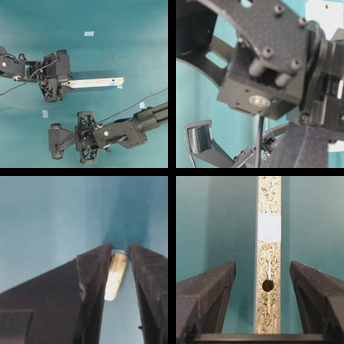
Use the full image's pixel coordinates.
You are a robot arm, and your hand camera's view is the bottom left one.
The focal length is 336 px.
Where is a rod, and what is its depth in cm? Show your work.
Position in the image: (115, 275)
Opposite edges: (111, 301), (121, 250)
Apparent size = √((121 − 111)² + (301 − 250)²) = 52 px
Actual size ≈ 2.4 cm
Distance from the camera = focal length × actual size ÷ apparent size = 336 × 2.4 ÷ 52 = 15.5 cm
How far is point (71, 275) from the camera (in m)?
0.10
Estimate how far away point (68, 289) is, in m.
0.09
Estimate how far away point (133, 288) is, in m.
0.16
